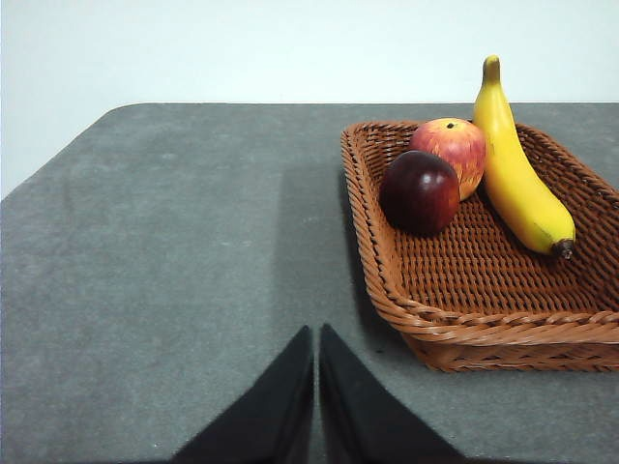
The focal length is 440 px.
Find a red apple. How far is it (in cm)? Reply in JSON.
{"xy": [452, 150], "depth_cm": 36.7}
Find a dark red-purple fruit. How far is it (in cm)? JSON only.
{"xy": [421, 191], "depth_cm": 33.1}
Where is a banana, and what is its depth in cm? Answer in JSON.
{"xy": [515, 168], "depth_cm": 37.1}
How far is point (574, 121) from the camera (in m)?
0.64
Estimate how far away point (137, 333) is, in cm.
28.0
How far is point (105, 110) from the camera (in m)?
0.69
